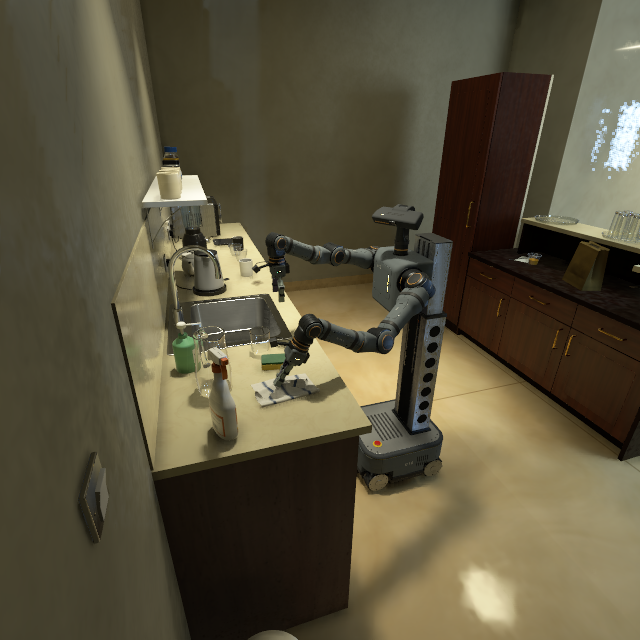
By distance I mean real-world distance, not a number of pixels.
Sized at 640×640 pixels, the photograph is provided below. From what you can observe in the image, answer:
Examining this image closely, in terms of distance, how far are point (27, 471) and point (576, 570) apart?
84.23 inches

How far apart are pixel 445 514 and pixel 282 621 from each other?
917 millimetres

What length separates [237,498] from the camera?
1.142 meters

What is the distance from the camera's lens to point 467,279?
3.416 metres

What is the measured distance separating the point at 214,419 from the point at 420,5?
4.504m

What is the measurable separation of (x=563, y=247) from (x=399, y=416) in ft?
6.837

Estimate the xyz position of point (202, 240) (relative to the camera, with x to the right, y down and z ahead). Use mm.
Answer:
(-819, -554, 2752)

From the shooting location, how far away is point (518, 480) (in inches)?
84.60

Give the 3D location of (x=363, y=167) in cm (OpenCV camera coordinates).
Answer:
(47.8, -167.5, 433.5)

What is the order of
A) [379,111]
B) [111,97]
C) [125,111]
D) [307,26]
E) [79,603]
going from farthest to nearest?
[379,111]
[307,26]
[125,111]
[111,97]
[79,603]

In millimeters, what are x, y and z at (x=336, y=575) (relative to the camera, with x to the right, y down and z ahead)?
(61, 939, 1451)

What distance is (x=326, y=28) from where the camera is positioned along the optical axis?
145.10 inches

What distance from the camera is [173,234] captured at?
305.2cm

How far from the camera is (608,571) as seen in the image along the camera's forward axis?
67.12 inches

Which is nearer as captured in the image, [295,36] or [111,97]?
[111,97]

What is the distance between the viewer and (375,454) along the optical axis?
1.979 meters

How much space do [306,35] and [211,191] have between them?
1685 mm

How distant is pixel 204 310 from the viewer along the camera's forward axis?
202.7 cm

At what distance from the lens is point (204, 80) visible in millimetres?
3562

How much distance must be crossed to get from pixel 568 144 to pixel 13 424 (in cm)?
474.7

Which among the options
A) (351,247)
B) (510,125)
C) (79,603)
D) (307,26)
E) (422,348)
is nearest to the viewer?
(79,603)

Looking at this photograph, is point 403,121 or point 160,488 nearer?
point 160,488

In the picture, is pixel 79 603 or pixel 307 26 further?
pixel 307 26
